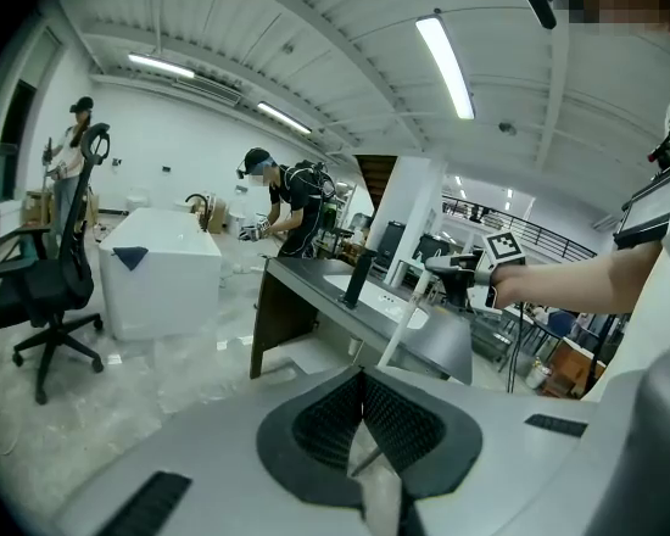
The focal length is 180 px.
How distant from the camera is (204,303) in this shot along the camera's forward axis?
1104 millimetres

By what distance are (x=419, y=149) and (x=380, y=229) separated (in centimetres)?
164.7

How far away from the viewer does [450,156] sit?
245.4cm

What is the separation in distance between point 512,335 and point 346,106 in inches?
177.26

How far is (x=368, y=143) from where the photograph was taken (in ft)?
11.636

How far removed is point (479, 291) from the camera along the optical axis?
27.0 centimetres

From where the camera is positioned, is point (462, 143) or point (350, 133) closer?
point (462, 143)

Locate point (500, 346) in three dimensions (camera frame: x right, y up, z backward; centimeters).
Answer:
(222.5, -106.6, -180.2)

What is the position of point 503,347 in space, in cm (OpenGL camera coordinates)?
(226.6, -107.9, -176.6)

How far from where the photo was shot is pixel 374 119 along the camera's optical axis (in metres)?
2.670

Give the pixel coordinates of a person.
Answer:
(288, 212)

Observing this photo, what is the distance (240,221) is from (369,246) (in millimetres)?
2778

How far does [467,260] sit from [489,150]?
323.3 cm

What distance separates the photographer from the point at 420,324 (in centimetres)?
56.9

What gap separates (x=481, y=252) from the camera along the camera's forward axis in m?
0.280

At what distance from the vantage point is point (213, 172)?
130.86 inches

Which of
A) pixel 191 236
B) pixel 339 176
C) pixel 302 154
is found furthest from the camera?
pixel 339 176

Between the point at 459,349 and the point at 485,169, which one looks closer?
the point at 459,349
